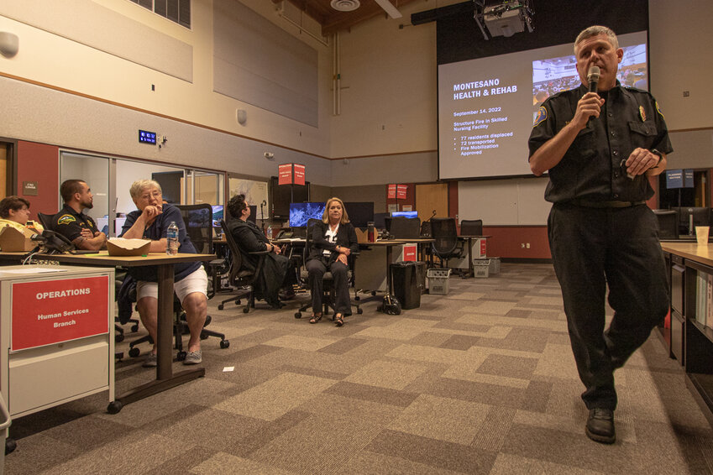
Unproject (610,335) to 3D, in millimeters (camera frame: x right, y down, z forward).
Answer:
(1004, 387, 1675)

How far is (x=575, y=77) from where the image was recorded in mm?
8453

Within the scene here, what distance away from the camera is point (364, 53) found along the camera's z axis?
1122 cm

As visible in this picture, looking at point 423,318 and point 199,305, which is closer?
point 199,305

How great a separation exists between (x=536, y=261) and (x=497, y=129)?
3062 millimetres

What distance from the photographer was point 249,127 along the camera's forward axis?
348 inches

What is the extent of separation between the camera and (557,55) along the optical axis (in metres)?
8.71

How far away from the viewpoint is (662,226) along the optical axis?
347 cm

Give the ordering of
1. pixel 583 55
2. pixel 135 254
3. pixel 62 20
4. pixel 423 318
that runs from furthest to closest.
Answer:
pixel 62 20 > pixel 423 318 > pixel 135 254 > pixel 583 55

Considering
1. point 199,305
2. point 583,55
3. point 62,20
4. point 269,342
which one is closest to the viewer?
point 583,55

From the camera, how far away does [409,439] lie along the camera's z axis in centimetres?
165

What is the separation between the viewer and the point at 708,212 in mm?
3508

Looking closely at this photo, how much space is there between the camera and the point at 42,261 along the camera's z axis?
236 centimetres

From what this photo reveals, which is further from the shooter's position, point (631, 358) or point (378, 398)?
point (631, 358)

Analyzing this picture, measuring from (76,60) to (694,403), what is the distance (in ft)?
24.2

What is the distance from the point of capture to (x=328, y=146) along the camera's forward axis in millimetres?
11555

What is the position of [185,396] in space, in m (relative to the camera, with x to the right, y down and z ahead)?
(-0.86, 0.80, 2.12)

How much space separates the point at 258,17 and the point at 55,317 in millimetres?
8913

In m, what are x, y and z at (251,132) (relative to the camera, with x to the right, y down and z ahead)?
(-2.20, -2.21, 8.88)

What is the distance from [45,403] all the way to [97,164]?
238 inches

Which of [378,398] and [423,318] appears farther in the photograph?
[423,318]

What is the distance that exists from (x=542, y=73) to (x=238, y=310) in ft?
26.0

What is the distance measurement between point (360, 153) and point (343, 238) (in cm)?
756
